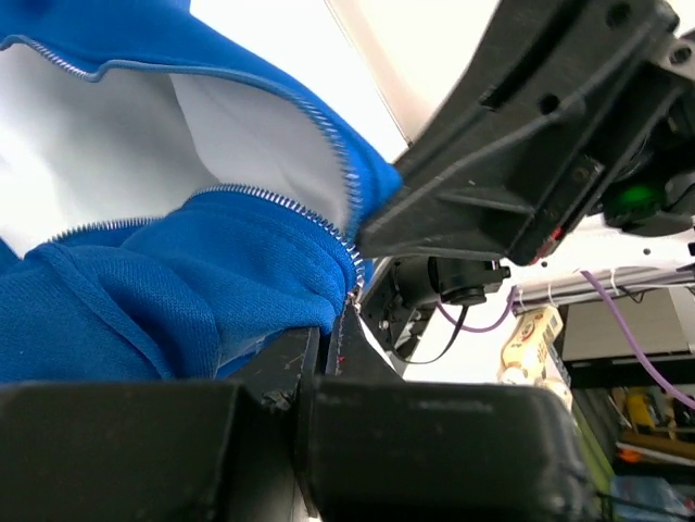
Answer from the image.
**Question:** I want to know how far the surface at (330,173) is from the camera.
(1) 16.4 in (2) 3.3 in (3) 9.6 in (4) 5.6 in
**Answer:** 4

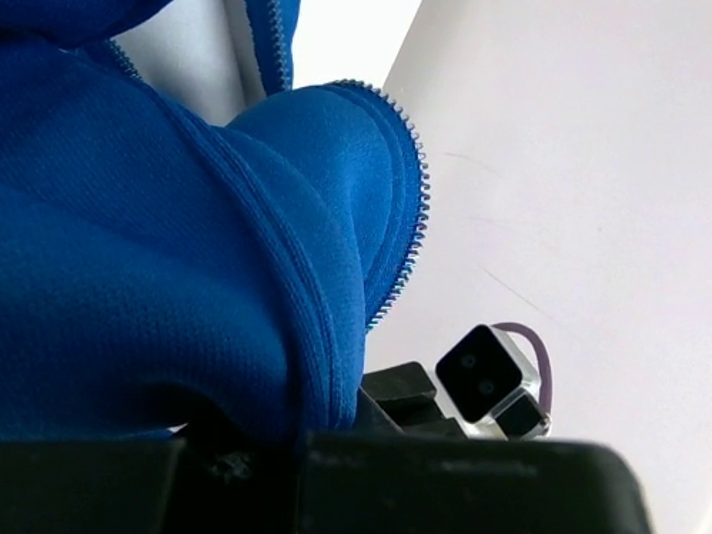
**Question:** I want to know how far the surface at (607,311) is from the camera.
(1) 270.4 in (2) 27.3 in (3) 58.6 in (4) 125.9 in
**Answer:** 2

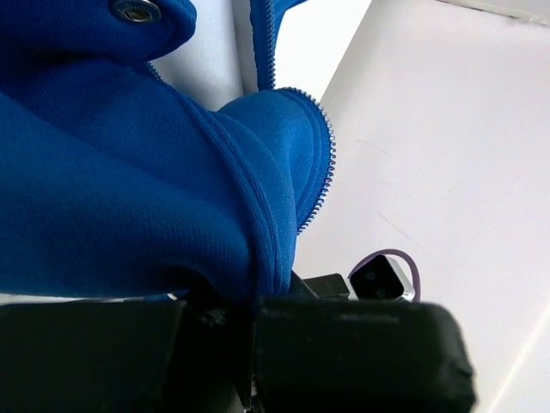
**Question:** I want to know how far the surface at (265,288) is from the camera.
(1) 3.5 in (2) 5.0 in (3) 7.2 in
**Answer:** 1

